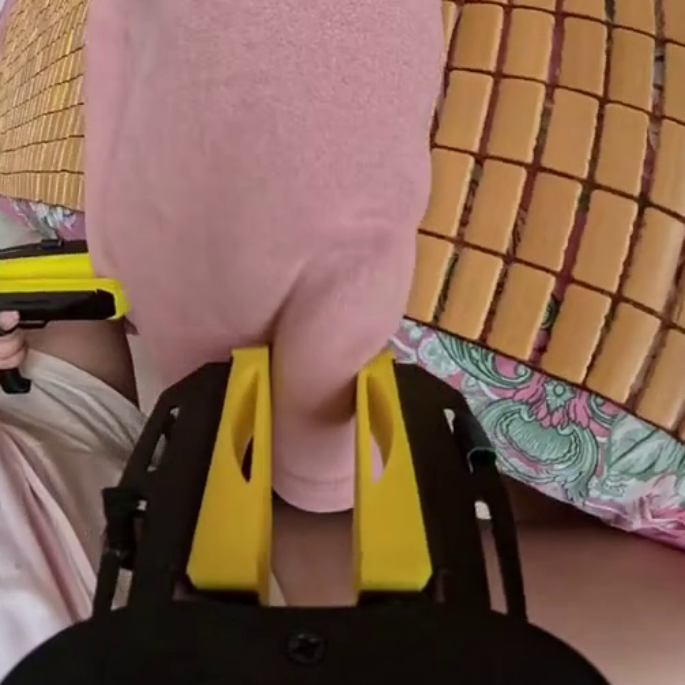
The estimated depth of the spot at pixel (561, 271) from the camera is 6.1 inches.
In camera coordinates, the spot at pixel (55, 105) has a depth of 14.4 inches.
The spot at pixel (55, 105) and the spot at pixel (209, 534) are 23.3 inches apart.
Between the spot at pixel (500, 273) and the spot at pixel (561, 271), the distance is 1.1 inches.
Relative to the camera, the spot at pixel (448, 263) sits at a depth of 7.0 inches.
